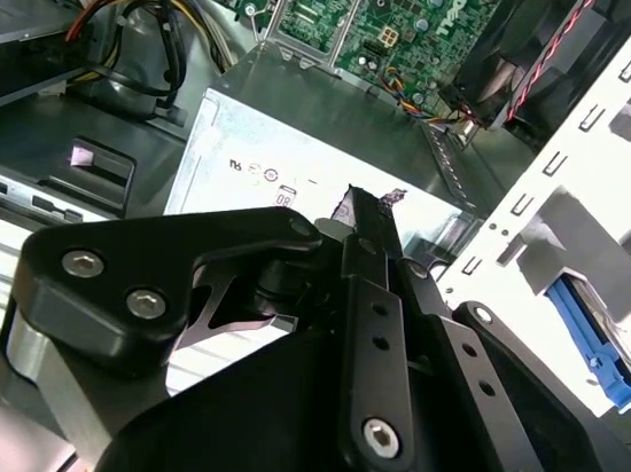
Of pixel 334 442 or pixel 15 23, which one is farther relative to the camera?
pixel 15 23

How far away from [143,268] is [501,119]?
0.555 feet

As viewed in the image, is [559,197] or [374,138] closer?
[374,138]

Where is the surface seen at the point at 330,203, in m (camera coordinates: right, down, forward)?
(0.008, -0.016, 0.222)

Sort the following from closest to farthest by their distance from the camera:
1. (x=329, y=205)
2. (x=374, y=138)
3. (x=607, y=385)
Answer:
(x=329, y=205)
(x=374, y=138)
(x=607, y=385)

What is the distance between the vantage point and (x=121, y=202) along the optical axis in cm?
22.9

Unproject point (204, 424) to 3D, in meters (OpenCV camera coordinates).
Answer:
(-0.015, 0.026, 0.063)

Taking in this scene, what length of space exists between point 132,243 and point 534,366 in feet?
0.291

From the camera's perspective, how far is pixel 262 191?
22.1 centimetres

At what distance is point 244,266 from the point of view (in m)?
0.102

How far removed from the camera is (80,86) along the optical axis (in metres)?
0.338

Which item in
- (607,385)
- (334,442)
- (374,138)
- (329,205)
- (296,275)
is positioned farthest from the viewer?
(607,385)

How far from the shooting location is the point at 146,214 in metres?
0.260

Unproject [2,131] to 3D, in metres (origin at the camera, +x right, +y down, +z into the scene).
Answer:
(-0.187, -0.063, 0.276)

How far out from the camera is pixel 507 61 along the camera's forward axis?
8.71 inches

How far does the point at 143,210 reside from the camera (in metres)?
0.264

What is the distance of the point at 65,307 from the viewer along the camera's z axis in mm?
69

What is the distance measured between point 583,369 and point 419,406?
0.500 m

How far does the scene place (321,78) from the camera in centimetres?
30.7

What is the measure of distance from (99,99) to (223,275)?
30.9cm

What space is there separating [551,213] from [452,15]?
188 mm

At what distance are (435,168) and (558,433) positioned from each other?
0.620 feet

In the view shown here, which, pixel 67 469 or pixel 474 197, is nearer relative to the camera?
pixel 474 197
